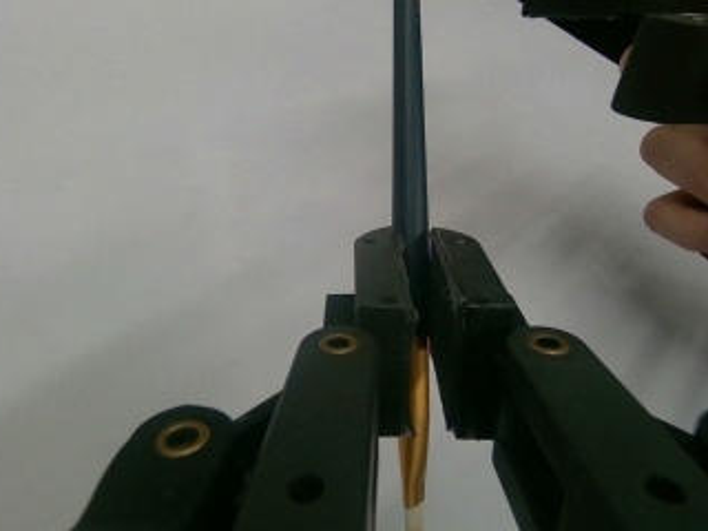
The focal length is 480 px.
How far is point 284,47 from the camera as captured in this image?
29.5 centimetres

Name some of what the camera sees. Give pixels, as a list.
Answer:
- pencil (405, 133)

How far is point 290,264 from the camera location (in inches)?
7.69

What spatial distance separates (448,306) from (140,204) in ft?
0.495

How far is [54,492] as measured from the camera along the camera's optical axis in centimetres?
12.7

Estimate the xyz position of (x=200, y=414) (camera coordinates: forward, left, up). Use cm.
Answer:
(6.4, 2.0, -2.0)

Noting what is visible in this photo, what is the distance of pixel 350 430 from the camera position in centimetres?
5.7

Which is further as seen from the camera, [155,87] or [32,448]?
[155,87]

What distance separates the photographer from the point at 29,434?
0.439 ft

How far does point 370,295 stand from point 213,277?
11.3 cm

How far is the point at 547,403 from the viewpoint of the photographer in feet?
0.197

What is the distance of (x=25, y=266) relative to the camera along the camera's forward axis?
0.163 m

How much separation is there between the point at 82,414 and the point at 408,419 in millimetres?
106

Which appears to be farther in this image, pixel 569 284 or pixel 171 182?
pixel 569 284

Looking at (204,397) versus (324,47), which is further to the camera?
(324,47)

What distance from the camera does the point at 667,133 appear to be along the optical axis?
192 millimetres

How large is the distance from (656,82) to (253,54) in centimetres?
23.1

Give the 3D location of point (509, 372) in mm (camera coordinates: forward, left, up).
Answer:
(72, -24, -16)
